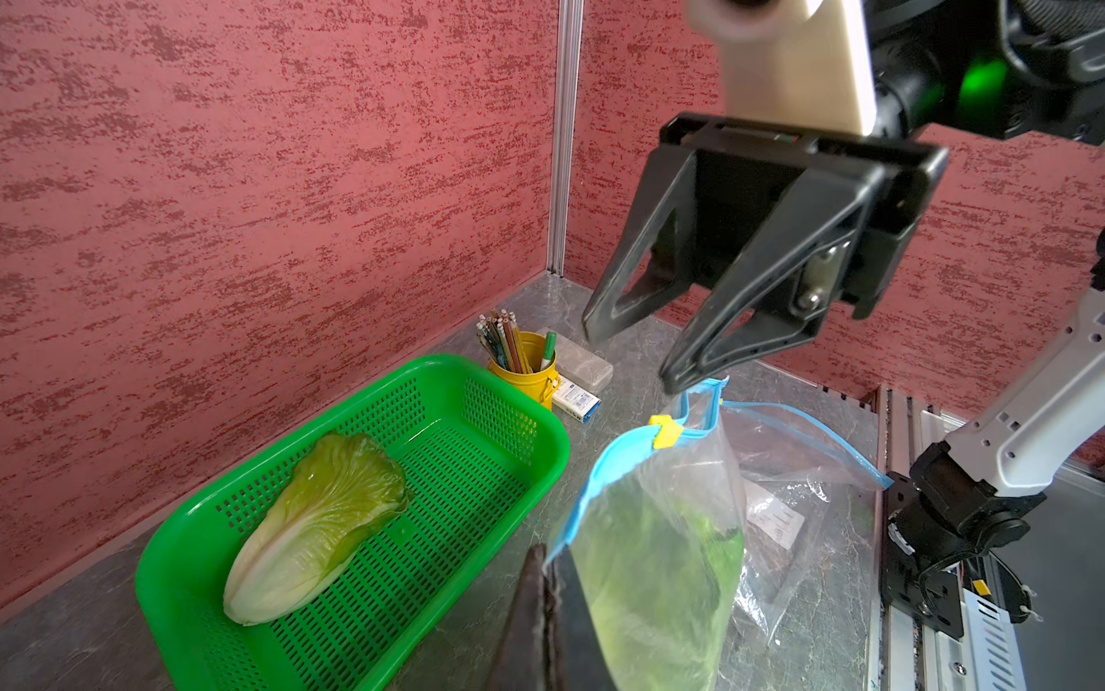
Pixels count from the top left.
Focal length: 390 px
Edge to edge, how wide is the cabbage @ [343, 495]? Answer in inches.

3.7

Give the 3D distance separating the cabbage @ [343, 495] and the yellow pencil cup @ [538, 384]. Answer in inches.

10.2

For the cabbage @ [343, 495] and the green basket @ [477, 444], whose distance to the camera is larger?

green basket

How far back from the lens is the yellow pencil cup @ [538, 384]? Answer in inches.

21.1

